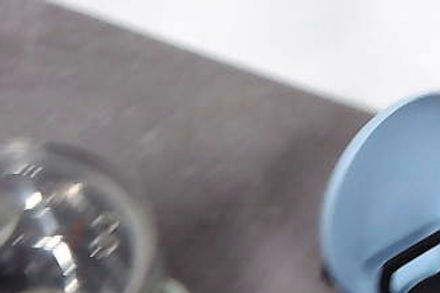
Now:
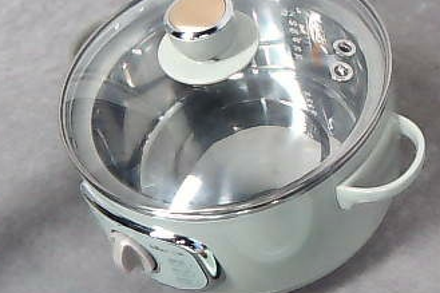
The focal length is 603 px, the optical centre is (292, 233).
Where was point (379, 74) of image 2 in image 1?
[144, 243]
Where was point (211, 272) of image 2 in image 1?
out of view
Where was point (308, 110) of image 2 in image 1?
[77, 276]
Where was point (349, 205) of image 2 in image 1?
out of view
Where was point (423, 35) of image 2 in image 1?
[190, 197]
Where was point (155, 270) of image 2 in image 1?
out of view
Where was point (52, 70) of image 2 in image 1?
out of view
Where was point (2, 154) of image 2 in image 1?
out of view
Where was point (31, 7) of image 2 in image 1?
out of view
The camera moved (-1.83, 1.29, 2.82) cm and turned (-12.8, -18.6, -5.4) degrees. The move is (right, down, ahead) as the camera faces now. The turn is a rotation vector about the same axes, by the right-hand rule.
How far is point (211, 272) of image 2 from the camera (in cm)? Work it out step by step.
Same point in image 1: out of view, so can't triangulate
Estimated depth ≈ 41.8 cm
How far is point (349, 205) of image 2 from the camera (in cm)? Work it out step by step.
Same point in image 1: out of view, so can't triangulate
Estimated depth ≈ 40.0 cm
